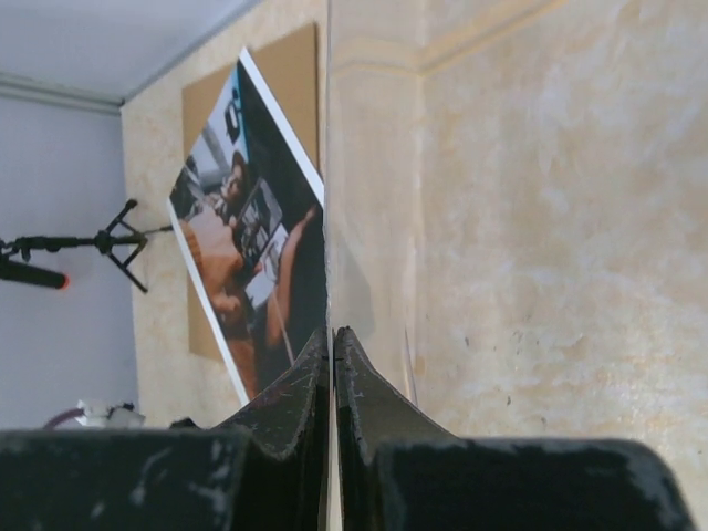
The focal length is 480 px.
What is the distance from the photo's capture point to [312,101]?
51.9 centimetres

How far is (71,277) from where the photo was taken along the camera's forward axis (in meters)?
0.89

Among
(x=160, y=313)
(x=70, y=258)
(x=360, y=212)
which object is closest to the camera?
(x=360, y=212)

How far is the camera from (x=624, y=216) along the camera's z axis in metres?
0.32

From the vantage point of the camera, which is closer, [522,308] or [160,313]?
[522,308]

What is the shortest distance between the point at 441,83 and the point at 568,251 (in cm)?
17.8

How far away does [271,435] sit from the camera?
7.1 cm

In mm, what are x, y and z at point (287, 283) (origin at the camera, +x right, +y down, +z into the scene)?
(-79, 22, 562)

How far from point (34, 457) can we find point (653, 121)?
35.9 cm

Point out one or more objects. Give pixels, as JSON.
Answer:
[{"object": "thin clear sheet", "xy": [335, 221]}]

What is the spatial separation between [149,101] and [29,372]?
1.715 ft

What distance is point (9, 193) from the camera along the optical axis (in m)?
0.82

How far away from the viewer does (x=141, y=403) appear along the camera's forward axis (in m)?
0.90

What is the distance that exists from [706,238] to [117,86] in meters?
0.93

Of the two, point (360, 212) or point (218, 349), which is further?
point (218, 349)

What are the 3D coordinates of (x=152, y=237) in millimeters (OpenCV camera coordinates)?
(-352, -49, 827)

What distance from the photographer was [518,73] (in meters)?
0.36

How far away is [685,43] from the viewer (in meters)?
0.29
